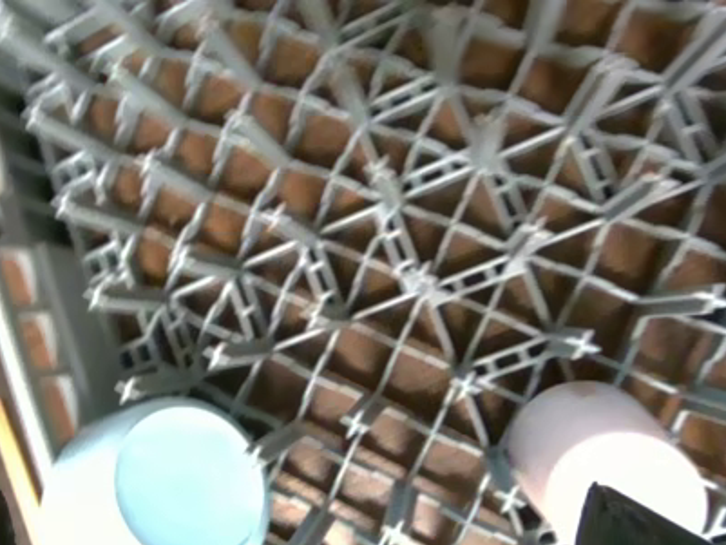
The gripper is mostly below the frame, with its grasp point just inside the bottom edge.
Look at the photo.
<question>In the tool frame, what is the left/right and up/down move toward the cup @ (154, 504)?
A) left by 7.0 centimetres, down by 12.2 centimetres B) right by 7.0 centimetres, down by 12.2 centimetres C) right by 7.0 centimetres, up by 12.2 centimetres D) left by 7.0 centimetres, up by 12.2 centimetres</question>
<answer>A)</answer>
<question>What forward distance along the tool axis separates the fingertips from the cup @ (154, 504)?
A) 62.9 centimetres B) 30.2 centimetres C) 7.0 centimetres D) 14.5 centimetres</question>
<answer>D)</answer>
